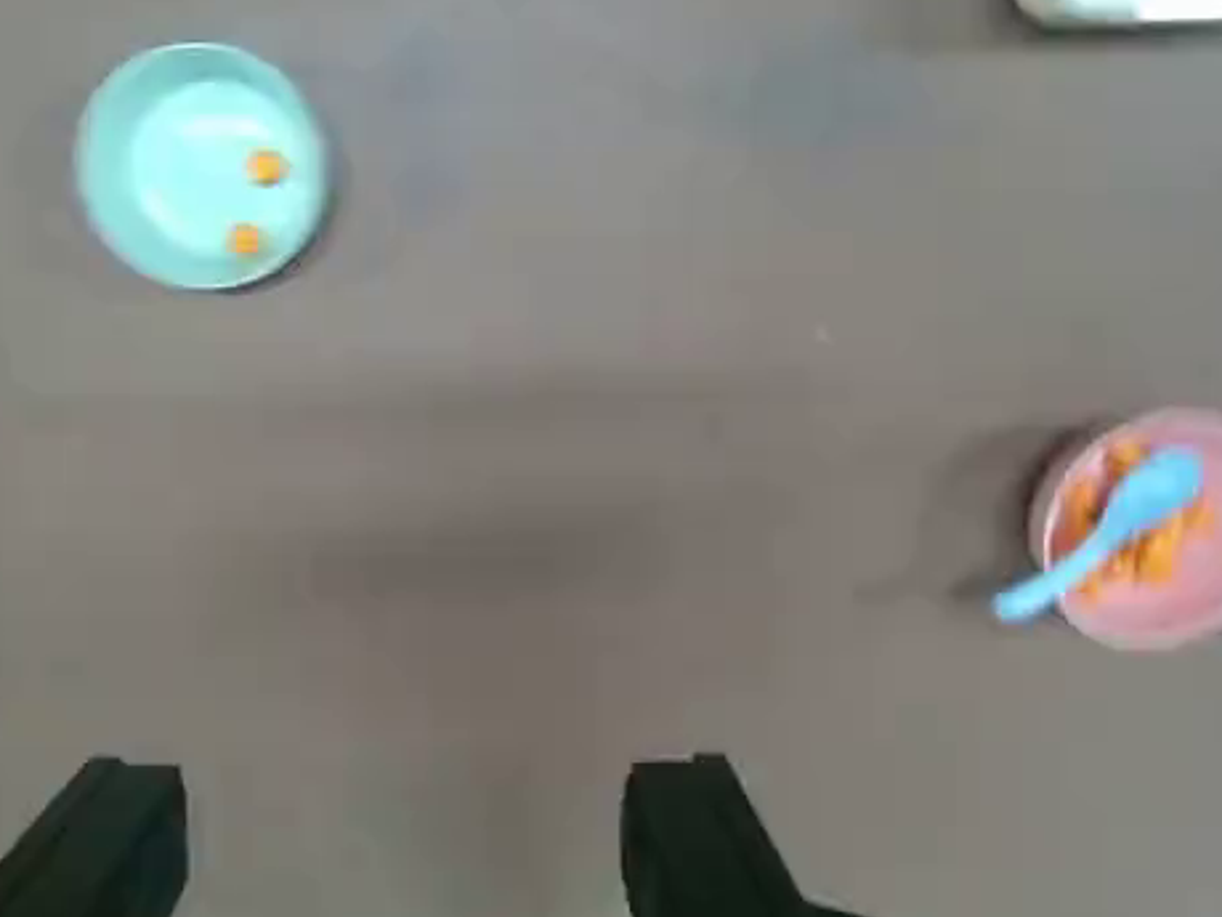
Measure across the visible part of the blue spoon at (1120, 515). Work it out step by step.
Actual span ≈ 14.9 cm
Opposite edges: (993, 612), (1199, 457)
Span in pixels = √((1199 - 993)² + (612 - 457)²) = 258 px
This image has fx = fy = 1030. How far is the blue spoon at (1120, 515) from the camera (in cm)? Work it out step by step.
Depth = focal length × actual span / span in pixels = 1030 × 14.9 / 258 = 59.5 cm
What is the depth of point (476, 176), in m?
0.560
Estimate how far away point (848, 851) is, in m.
0.681
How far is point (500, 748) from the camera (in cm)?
65.0
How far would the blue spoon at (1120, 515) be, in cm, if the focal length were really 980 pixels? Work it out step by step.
Depth = focal length × actual span / span in pixels = 980 × 14.9 / 258 = 56.6 cm
